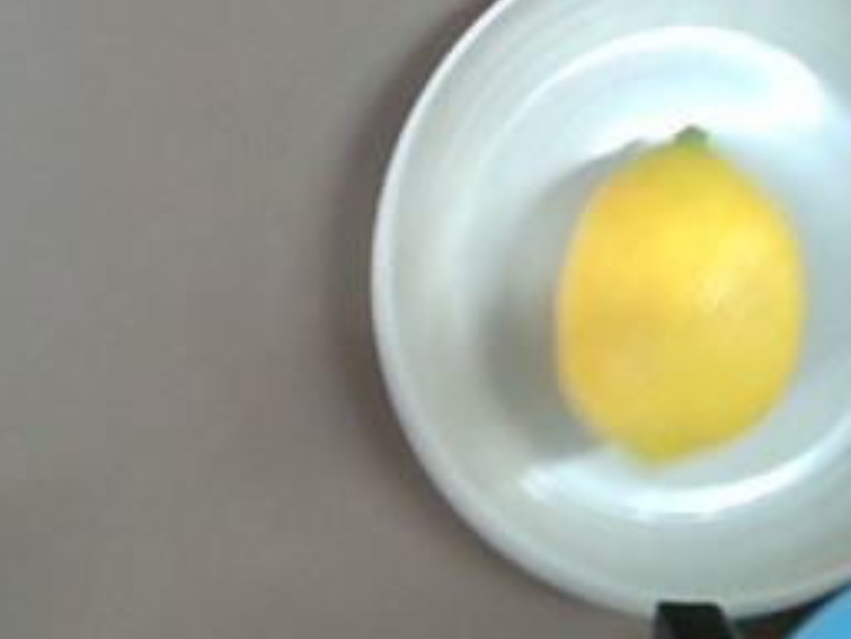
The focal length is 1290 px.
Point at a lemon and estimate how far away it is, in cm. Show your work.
Pixel: (683, 274)
Opposite edges: (574, 407), (776, 204)
Size in the image = √((776 − 574)² + (407 − 204)²) = 286 px
Physical size ≈ 7.5 cm
Distance from the camera = focal length × physical size ÷ size in the image = 1290 × 7.5 ÷ 286 = 33.8 cm
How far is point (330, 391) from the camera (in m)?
0.38
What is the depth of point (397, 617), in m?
0.38
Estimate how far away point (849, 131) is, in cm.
38.4
